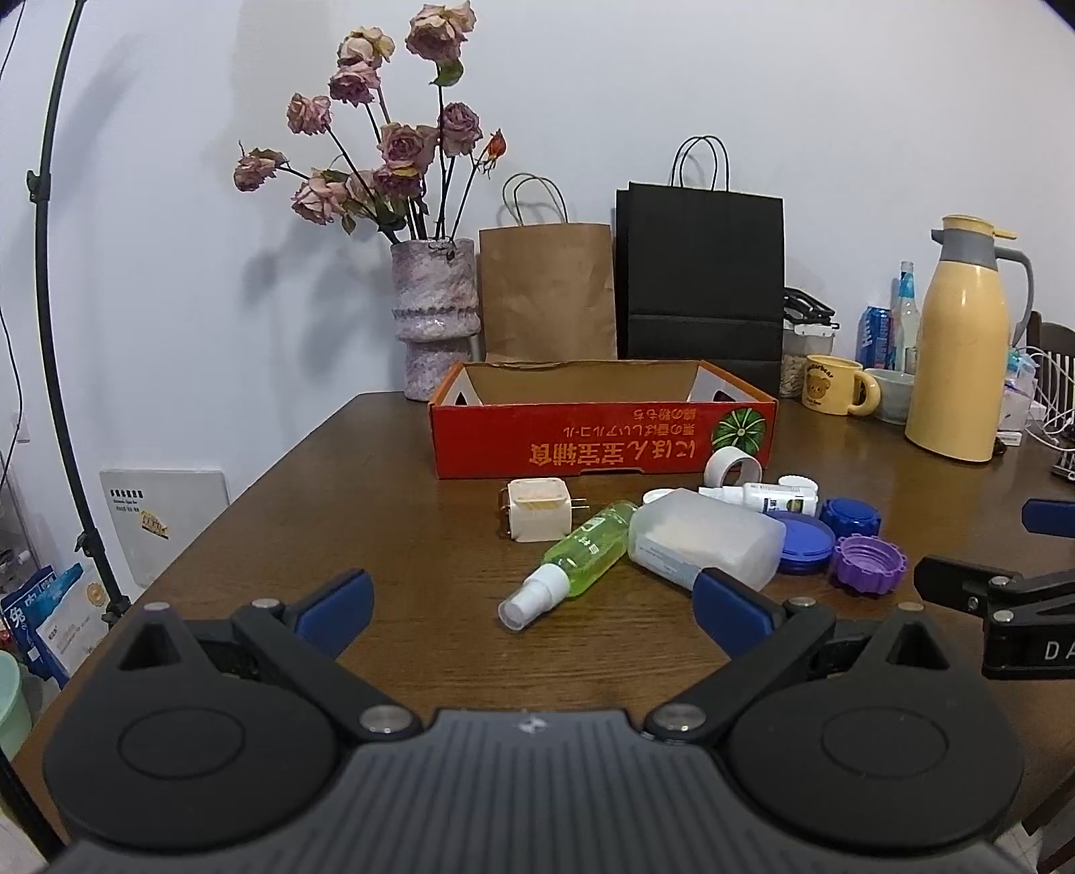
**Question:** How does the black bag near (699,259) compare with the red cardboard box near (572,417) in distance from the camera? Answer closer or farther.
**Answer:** farther

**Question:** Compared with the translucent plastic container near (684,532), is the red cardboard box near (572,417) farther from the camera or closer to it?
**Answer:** farther

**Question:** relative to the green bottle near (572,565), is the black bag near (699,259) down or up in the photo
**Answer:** up

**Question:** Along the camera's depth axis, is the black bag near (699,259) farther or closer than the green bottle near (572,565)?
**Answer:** farther

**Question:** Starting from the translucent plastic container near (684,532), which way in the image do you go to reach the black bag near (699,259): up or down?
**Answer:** up

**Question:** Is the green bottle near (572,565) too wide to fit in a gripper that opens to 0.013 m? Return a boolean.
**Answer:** true

